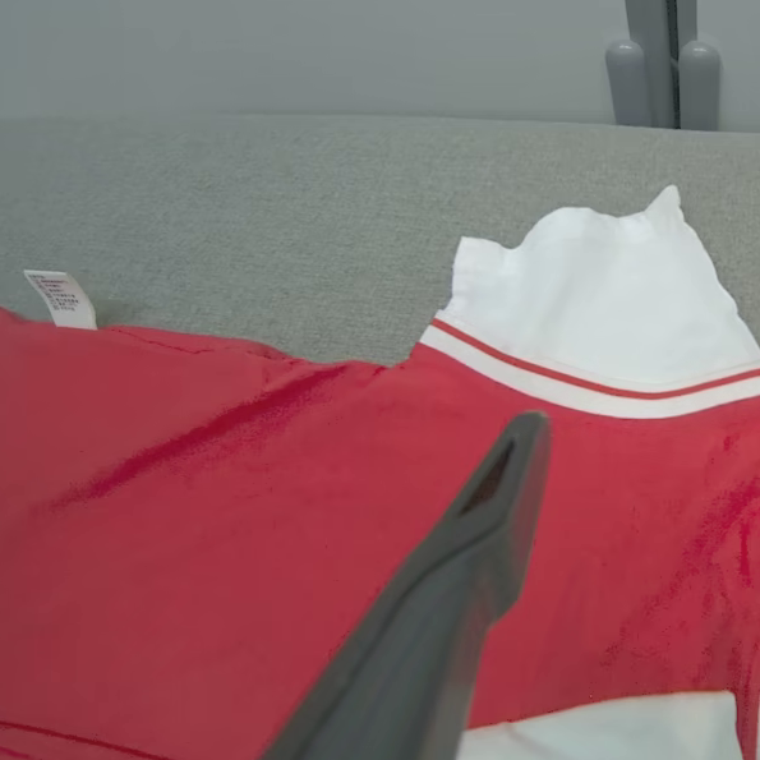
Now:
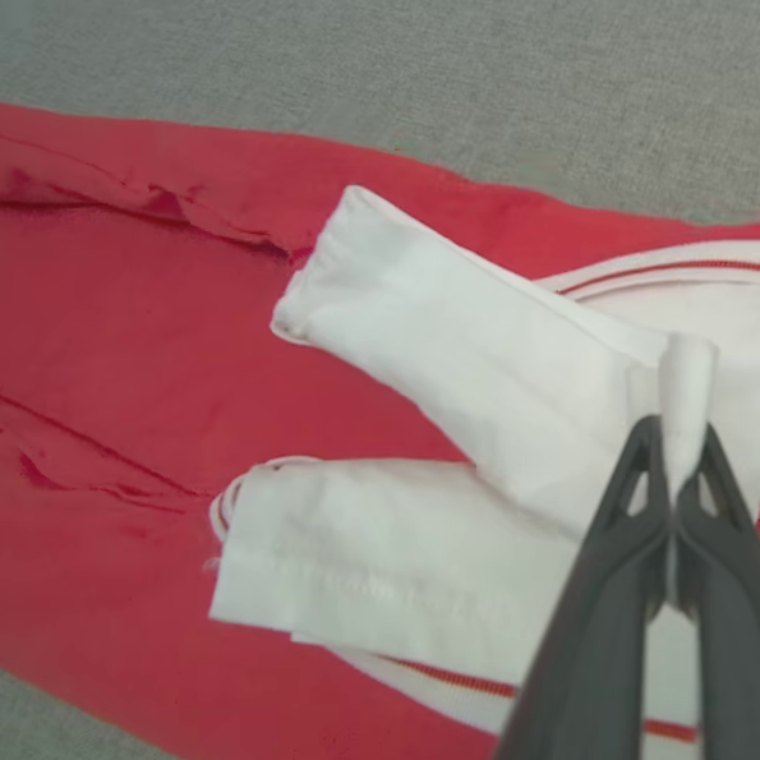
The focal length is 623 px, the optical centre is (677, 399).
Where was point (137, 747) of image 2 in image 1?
out of view
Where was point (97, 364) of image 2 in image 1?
[165, 682]
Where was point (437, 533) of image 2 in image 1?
out of view
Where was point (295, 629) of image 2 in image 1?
out of view
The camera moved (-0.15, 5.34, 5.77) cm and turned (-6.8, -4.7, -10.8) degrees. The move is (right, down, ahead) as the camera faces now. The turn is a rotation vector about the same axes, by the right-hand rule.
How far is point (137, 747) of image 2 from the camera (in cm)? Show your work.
Match in image 1: out of view, so can't triangulate
Depth by eye ≈ 16.4 cm
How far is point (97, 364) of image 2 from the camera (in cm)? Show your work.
Match in image 1: (165, 682)
Lens distortion: too large to triangulate
Depth by eye ≈ 19.2 cm
